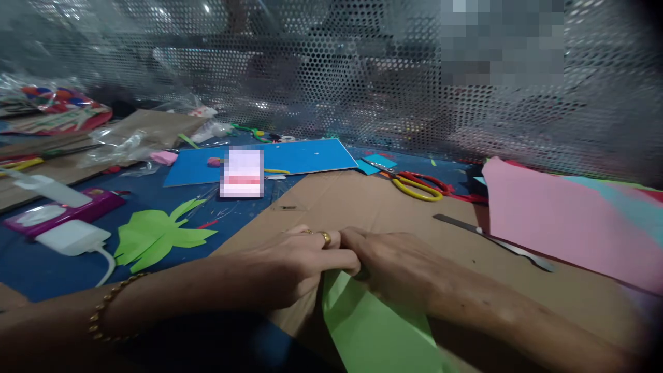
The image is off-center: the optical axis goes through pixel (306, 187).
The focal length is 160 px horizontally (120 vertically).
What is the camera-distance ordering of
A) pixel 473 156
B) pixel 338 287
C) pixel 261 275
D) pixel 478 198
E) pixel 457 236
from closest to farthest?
1. pixel 261 275
2. pixel 338 287
3. pixel 457 236
4. pixel 478 198
5. pixel 473 156

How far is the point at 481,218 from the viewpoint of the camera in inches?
11.04

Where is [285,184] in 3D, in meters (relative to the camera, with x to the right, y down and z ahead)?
(-0.043, -0.008, 0.329)

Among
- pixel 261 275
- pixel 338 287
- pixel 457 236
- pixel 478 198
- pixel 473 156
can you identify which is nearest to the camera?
pixel 261 275

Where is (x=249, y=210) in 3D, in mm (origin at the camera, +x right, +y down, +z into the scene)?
(-97, 51, 274)

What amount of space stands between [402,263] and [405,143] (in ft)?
1.468

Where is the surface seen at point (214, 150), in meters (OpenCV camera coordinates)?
(-0.231, -0.125, 0.407)

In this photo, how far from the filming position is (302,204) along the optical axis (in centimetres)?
28.3

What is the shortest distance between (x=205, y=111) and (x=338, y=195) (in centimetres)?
52.0

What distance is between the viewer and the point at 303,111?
20.67 inches

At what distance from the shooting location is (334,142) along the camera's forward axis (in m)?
0.436

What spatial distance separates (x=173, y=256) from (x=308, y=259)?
0.630 ft

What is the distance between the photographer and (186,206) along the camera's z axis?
273 mm

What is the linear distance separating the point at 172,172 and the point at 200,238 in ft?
0.720

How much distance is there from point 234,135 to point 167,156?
0.218 meters

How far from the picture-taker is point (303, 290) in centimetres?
14.6

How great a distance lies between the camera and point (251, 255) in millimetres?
145

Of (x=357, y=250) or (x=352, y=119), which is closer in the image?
(x=357, y=250)

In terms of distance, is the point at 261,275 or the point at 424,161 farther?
the point at 424,161

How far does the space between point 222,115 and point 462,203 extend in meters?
0.763

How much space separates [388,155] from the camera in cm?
45.8

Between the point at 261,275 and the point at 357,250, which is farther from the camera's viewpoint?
the point at 357,250

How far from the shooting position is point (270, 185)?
325mm
